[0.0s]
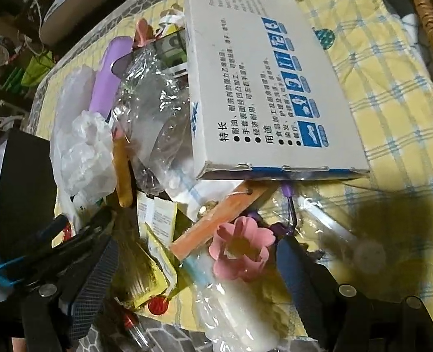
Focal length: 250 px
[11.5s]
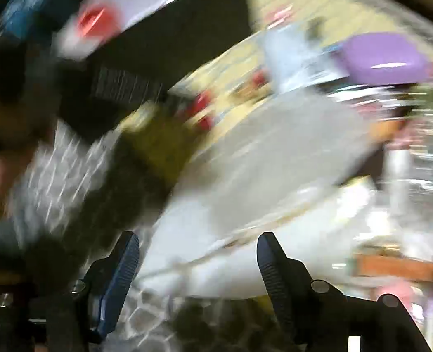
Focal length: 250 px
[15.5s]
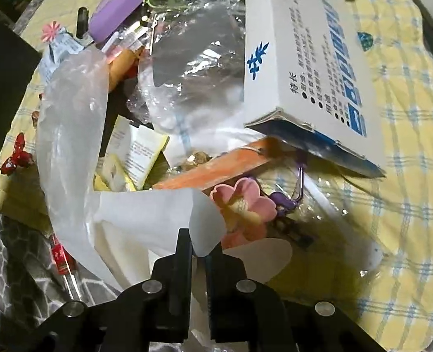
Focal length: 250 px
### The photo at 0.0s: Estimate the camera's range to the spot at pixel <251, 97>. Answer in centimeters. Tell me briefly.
Somewhere near 15 cm.

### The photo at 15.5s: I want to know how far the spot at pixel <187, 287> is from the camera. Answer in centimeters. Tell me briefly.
8 cm, roughly.

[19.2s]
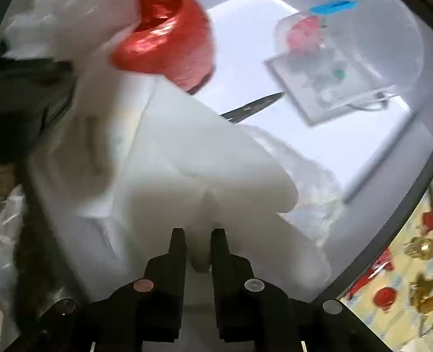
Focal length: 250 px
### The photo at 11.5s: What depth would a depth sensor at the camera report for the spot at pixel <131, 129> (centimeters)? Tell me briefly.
33 cm, roughly.

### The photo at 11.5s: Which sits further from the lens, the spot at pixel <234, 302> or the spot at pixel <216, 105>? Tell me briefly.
The spot at pixel <216, 105> is farther.

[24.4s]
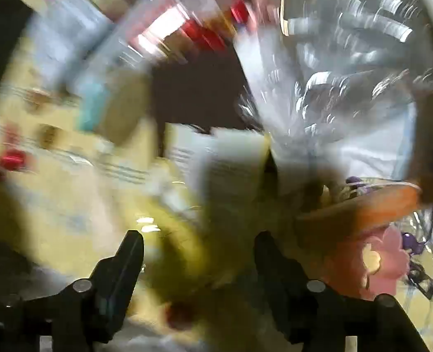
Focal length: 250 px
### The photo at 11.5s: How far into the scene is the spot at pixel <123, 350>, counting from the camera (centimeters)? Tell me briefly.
Roughly 20 cm from the viewpoint.

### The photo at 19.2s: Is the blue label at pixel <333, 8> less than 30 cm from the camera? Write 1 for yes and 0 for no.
1

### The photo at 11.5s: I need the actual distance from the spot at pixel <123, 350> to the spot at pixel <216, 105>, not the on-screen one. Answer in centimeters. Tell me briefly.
I'd say 31 cm.

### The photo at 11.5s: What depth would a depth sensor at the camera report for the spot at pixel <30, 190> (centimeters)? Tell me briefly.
The spot at pixel <30, 190> sits about 32 cm away.

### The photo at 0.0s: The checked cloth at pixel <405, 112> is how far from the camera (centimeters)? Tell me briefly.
It's roughly 18 cm from the lens.

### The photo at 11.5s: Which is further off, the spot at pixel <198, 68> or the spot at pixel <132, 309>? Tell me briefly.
My answer is the spot at pixel <198, 68>.

